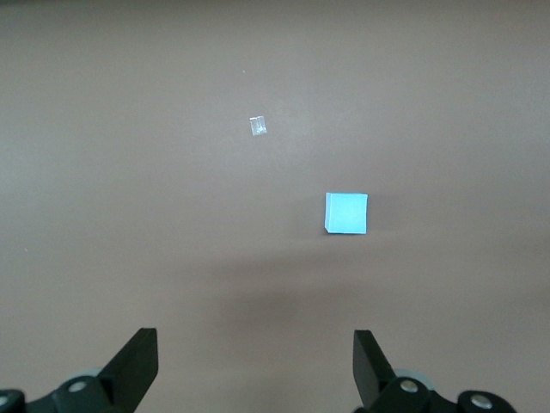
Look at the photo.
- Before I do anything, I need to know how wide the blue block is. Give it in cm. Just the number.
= 6.7
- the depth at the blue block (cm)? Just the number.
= 53.4
